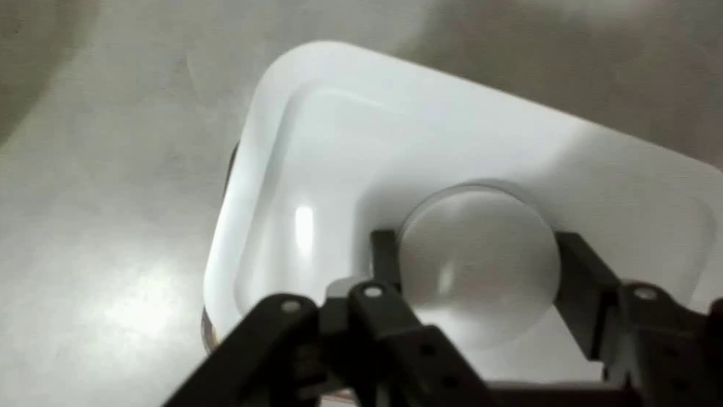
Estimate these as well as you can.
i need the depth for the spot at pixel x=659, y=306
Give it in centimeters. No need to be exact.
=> 12 centimeters
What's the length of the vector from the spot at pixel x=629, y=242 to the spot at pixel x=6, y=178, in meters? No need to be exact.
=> 0.35 meters
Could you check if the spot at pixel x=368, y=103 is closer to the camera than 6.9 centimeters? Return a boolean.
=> false
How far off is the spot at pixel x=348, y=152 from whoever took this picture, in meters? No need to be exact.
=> 0.17 meters
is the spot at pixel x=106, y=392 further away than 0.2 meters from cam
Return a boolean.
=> true
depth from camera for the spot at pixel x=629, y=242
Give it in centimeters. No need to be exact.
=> 17 centimeters
